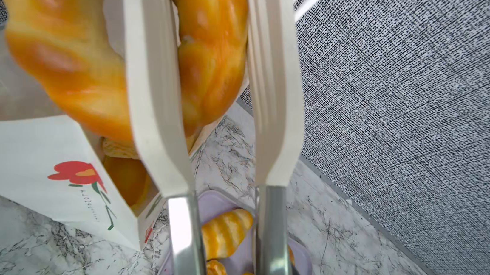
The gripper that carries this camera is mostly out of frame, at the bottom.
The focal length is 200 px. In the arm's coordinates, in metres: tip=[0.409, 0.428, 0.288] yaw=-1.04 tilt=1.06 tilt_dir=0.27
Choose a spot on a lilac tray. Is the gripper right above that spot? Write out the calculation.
Lilac tray: at (214, 204)
Where the gripper would land: (159, 267)
Error right in the image ≈ 0.079 m
Error up in the image ≈ 0.096 m
Image right, in the arm's axes = (cos(yaw), sin(yaw)) = (cos(-1.04), sin(-1.04)) = (0.506, -0.862)
Image up, in the arm's axes = (-sin(yaw), cos(yaw)) = (0.862, 0.506)
Move = error right × image right + error up × image up = 0.079 × (0.506, -0.862) + 0.096 × (0.862, 0.506) = (0.123, -0.020) m
Target = tip + move = (0.409, 0.428) + (0.123, -0.020) = (0.532, 0.408) m
Distance to move = √(0.123² + (-0.020)²) = 0.125 m
Lined up (within 0.02 m)? 0.125 ≥ 0.02, so no
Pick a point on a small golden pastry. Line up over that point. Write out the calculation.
Small golden pastry: at (224, 232)
Where the gripper would land: (159, 267)
Error right in the image ≈ 0.086 m
Error up in the image ≈ 0.046 m
Image right, in the arm's axes = (cos(yaw), sin(yaw)) = (cos(-1.04), sin(-1.04)) = (0.506, -0.862)
Image up, in the arm's axes = (-sin(yaw), cos(yaw)) = (0.862, 0.506)
Move = error right × image right + error up × image up = 0.086 × (0.506, -0.862) + 0.046 × (0.862, 0.506) = (0.083, -0.051) m
Target = tip + move = (0.409, 0.428) + (0.083, -0.051) = (0.492, 0.377) m
Distance to move = √(0.083² + (-0.051)²) = 0.097 m
Lined up already (within 0.02 m)? 0.097 ≥ 0.02, so no
